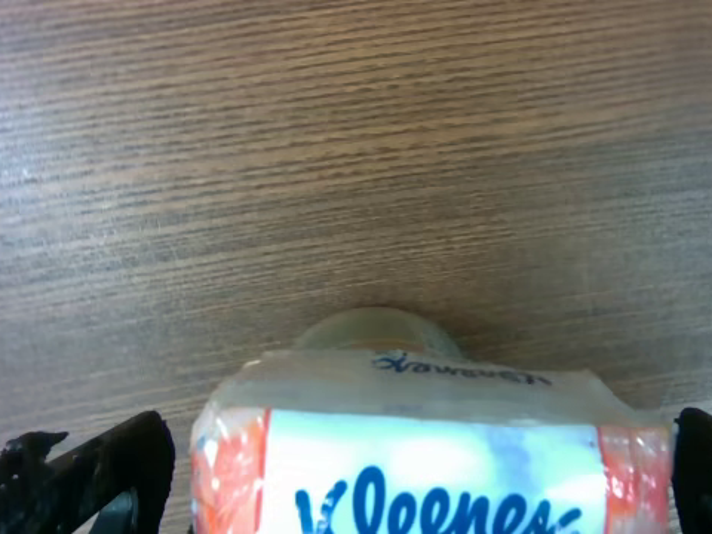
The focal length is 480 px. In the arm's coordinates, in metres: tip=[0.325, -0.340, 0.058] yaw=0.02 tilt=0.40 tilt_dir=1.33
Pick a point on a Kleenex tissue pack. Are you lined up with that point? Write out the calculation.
Kleenex tissue pack: pixel (430, 467)
Where the gripper would land: (399, 353)
Offset right in the image ≈ -0.003 m
Offset up in the image ≈ 0.013 m, ignoring height (the point only appears below the landing spot because of the viewpoint)
Image right, in the arm's axes = (cos(yaw), sin(yaw)) = (cos(0.02), sin(0.02)) = (1.000, 0.020)
Image up, in the arm's axes = (-sin(yaw), cos(yaw)) = (-0.020, 1.000)
Move = offset right × image right + offset up × image up = -0.003 × (1.000, 0.020) + 0.013 × (-0.020, 1.000) = (-0.003, 0.013) m
Goal = tip + move = (0.325, -0.340) + (-0.003, 0.013) = (0.322, -0.327) m
Distance to move = √((-0.003)² + 0.013²) = 0.013 m
Lined up (within 0.02 m)? 0.013 < 0.02, so yes
